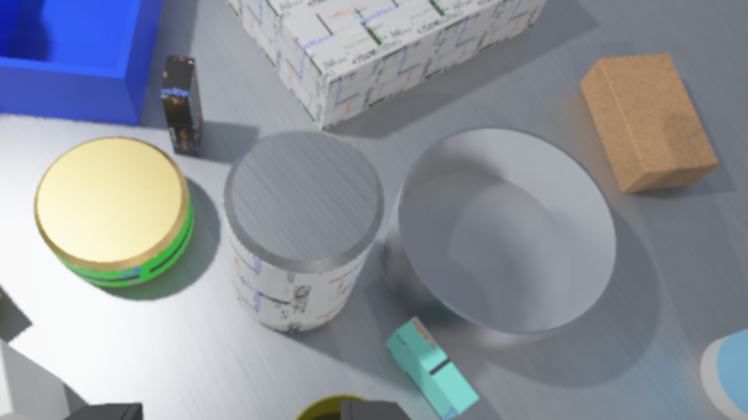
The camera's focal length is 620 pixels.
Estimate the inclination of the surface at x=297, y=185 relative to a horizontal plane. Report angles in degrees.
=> 0 deg.
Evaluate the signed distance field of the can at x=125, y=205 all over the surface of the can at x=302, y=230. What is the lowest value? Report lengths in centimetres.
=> 2.9 centimeters.
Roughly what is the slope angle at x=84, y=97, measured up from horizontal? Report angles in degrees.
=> 90 deg.
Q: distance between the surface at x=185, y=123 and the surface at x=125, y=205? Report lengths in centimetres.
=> 6.1 centimeters.
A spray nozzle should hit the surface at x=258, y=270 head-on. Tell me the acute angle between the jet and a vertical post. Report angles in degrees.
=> 90 deg.
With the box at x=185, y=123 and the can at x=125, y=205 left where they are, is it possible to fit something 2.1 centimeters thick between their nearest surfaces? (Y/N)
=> N.
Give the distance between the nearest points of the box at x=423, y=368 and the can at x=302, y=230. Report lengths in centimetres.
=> 3.3 centimeters.
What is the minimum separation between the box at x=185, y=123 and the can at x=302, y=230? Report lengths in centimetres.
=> 6.4 centimeters.
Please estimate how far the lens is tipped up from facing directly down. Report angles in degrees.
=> 28 deg.
